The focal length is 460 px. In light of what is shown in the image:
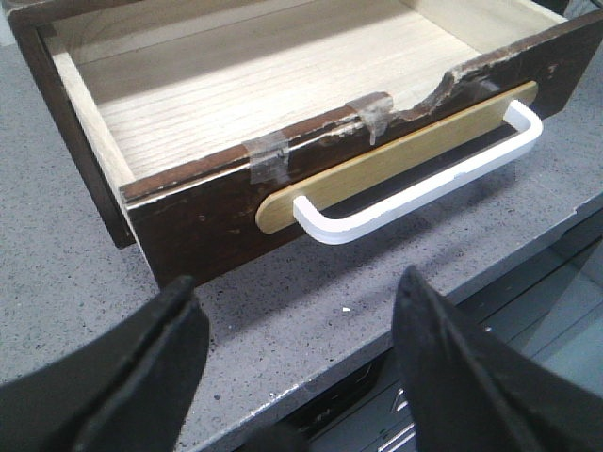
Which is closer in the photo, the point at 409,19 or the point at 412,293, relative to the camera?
the point at 412,293

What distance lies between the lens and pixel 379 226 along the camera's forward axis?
231 mm

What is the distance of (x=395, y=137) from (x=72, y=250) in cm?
30.1

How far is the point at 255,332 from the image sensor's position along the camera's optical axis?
0.34 meters

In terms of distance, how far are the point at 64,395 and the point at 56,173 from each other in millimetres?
457

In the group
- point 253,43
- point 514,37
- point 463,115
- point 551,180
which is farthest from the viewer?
point 551,180

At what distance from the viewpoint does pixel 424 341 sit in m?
0.10

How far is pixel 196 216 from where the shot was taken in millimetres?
208

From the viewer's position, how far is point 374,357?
358 millimetres

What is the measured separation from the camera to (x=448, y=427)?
0.284 ft

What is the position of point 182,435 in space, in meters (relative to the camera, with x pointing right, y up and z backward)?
(-0.077, -0.147, -0.297)

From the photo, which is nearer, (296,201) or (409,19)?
(296,201)

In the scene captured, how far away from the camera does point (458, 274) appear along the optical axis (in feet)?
1.24

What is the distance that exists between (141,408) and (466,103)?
9.36 inches

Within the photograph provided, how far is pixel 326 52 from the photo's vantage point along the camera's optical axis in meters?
0.38

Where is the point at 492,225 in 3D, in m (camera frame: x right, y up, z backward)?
(0.169, -0.018, -0.412)

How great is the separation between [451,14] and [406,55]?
5.9 centimetres

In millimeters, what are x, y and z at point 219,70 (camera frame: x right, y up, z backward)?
(-66, 106, -365)

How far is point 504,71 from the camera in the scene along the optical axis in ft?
0.86

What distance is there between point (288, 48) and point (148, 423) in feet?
1.15

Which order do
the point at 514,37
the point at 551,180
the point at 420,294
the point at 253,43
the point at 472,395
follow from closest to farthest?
the point at 472,395
the point at 420,294
the point at 514,37
the point at 253,43
the point at 551,180

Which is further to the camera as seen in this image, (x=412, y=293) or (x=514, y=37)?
(x=514, y=37)

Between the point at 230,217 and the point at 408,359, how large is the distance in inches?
5.17
